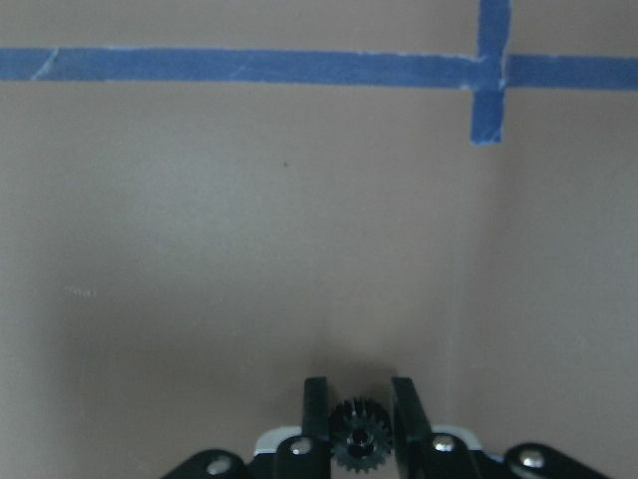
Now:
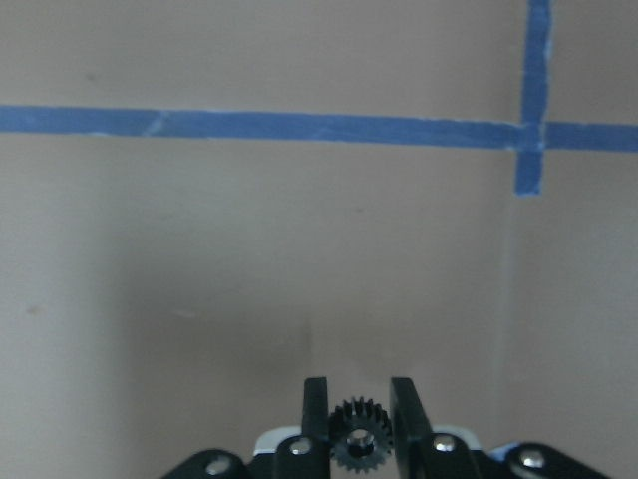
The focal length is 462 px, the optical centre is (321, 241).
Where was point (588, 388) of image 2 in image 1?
[492, 398]
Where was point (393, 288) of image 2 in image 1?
[241, 265]
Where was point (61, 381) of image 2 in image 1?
out of view
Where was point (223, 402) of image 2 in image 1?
[33, 407]
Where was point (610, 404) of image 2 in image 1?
[521, 419]
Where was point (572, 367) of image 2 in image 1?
[471, 370]
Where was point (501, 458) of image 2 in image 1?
on the gripper
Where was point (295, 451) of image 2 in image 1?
on the gripper
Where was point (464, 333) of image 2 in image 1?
[332, 324]
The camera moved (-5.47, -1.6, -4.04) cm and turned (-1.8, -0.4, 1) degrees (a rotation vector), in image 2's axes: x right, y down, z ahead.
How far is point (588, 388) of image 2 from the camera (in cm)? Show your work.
In image 1: (492, 398)
Lens distortion: small
Without the rotation = (492, 398) rotated by (1.8, 0.4, -1) degrees = (497, 379)
Parallax in x = 497 - 588 = -91 px
Pixels from centre = 497 - 321 = 176 px
Depth = (focal length · move right - pixels from centre · move ahead) / parallax = (462 · (-5.47) - 176 · (-4.04)) / (-91) = (-2527.14 - (-711.04)) / (-91) = -1816.1 / (-91) = 20.0 cm
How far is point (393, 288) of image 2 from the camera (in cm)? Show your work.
In image 1: (241, 265)
Lens distortion: small
Without the rotation = (241, 265) rotated by (1.8, 0.4, -1) degrees = (245, 252)
Parallax in x = 245 - 393 = -148 px
Pixels from centre = 245 - 321 = -76 px
Depth = (focal length · move right - pixels from centre · move ahead) / parallax = (462 · (-5.47) - (-76) · (-4.04)) / (-148) = (-2527.14 - 307.04) / (-148) = -2834.18 / (-148) = 19.1 cm
